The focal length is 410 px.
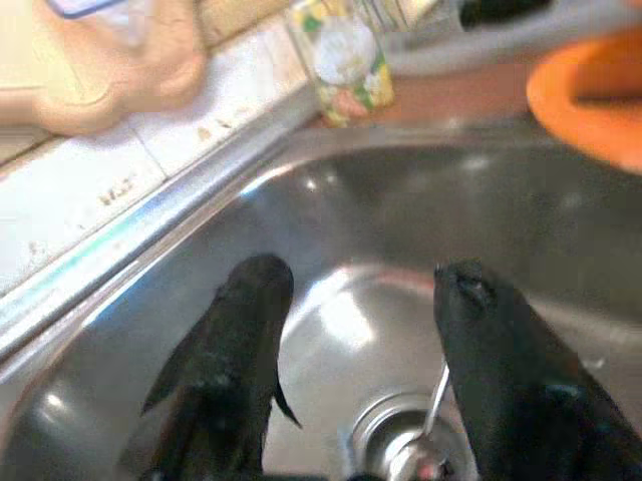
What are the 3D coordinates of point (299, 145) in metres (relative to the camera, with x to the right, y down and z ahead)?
(-0.025, -0.096, 0.406)

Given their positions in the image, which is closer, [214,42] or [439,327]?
[439,327]

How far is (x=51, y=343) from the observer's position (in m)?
0.30

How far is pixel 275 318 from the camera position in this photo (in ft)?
0.29

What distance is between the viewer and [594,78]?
0.23 m

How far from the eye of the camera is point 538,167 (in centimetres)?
26.0

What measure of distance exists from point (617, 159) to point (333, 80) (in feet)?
0.92

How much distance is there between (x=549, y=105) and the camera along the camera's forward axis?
218 mm

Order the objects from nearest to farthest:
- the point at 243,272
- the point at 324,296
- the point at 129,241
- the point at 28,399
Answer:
the point at 243,272
the point at 28,399
the point at 129,241
the point at 324,296

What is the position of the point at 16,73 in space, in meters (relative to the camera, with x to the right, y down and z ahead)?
(-0.243, -0.133, 0.318)

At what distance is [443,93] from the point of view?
37.7cm

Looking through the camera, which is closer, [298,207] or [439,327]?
[439,327]

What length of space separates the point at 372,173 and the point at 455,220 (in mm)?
82

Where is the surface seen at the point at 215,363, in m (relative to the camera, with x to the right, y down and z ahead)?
(-0.017, 0.019, 0.065)

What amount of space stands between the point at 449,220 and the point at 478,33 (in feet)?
0.64

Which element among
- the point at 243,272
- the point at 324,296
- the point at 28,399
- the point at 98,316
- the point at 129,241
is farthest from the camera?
the point at 324,296

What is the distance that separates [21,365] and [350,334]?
268 millimetres

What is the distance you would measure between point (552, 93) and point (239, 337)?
23.5 centimetres

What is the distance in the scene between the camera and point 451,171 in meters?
0.31

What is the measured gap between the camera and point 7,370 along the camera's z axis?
298 millimetres

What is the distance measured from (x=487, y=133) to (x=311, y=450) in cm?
27.7

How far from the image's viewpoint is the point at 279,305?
0.10m

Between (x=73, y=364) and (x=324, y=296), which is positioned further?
(x=324, y=296)
